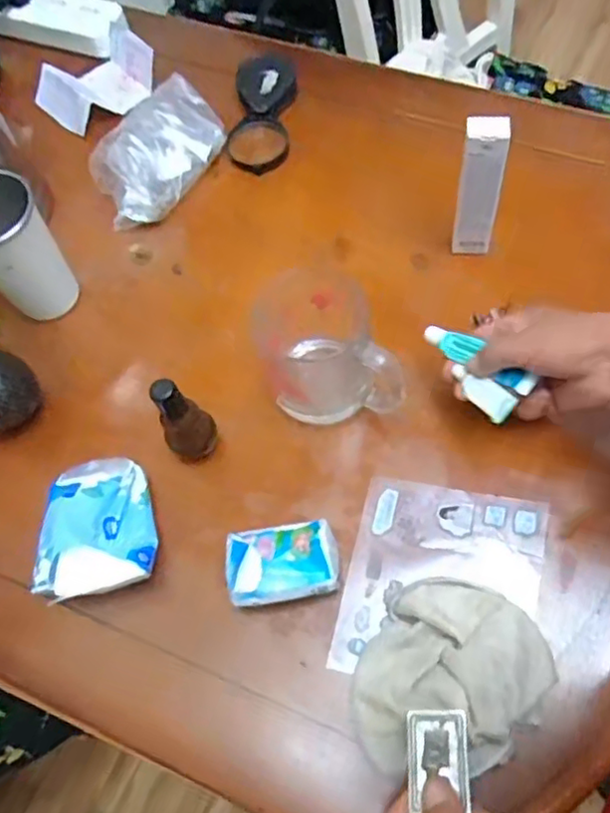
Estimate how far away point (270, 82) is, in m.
0.655
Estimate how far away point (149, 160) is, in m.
0.585
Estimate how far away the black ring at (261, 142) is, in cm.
64.3
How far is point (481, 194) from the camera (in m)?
0.521
